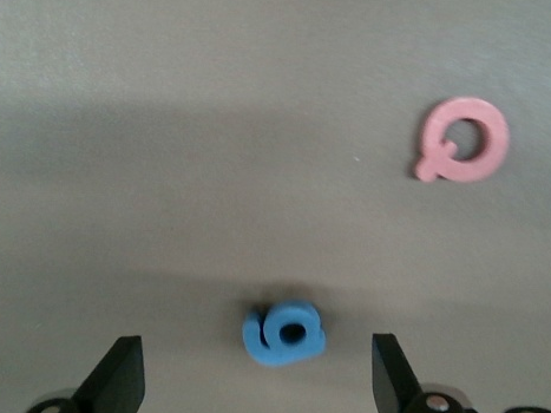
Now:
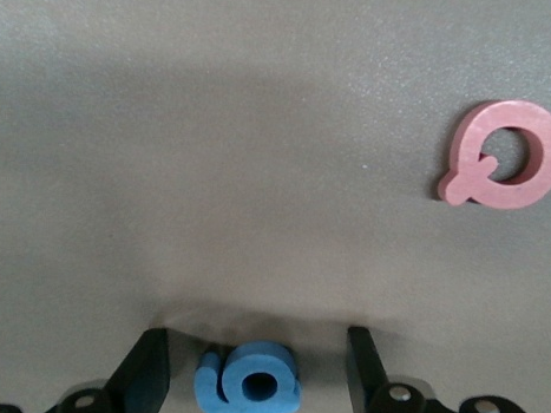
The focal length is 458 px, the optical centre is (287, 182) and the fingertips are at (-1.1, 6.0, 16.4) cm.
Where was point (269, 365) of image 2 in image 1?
[299, 317]
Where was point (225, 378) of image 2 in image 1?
[266, 329]
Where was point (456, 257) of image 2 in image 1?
[435, 223]
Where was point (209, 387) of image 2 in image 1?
[254, 337]
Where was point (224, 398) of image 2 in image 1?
[266, 344]
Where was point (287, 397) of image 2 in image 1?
[314, 341]
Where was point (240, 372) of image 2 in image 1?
[276, 324]
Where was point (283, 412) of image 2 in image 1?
[313, 353]
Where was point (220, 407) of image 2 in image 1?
[264, 352]
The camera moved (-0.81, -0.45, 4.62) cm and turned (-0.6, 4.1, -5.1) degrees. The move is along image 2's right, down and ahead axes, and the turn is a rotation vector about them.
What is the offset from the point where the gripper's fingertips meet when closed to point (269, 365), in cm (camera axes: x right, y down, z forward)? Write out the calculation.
Same point in image 1: (299, 317)
Lens distortion: small
Corrected for the turn = (299, 317) rotated by (0.6, -4.1, 5.1) degrees = (254, 311)
Disparity in y = 311 - 365 = -54 px
Pixels from centre = 311 - 182 = 129 px
Depth = (focal length × move down - pixels from centre × move ahead) / disparity = (458 × (-0.45) - 129 × 4.62) / (-54) = (-206.1 - 595.98) / (-54) = -802.08 / (-54) = 14.9 cm
Right of the camera = (x - centre x) × depth / focal length = (269 - 287) × 14.9 / 458 = -0.6 cm
Down from the camera = (y - centre y) × depth / focal length = (365 - 182) × 14.9 / 458 = 6.0 cm
From the fingertips = (right, down, depth) - fingertips = (-0.6, 6.0, 14.9) - (-1.1, 6.0, 16.4) = (0.5, 0.0, -1.5) cm
Would closing now pinch that exact spot? yes
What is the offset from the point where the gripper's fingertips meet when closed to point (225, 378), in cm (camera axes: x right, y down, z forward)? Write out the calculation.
Same point in image 1: (266, 329)
Lens distortion: small
Corrected for the turn = (266, 329) rotated by (0.6, -4.1, 5.1) degrees = (220, 321)
Disparity in y = 321 - 378 = -57 px
Pixels from centre = 321 - 182 = 139 px
Depth = (focal length × move down - pixels from centre × move ahead) / disparity = (458 × (-0.45) - 139 × 4.62) / (-57) = (-206.1 - 642.18) / (-57) = -848.28 / (-57) = 14.9 cm
Right of the camera = (x - centre x) × depth / focal length = (225 - 287) × 14.9 / 458 = -2.0 cm
Down from the camera = (y - centre y) × depth / focal length = (378 - 182) × 14.9 / 458 = 6.4 cm
From the fingertips = (right, down, depth) - fingertips = (-2.0, 6.4, 14.9) - (-1.1, 6.0, 16.4) = (-0.9, 0.4, -1.5) cm
Would closing now pinch that exact spot? yes
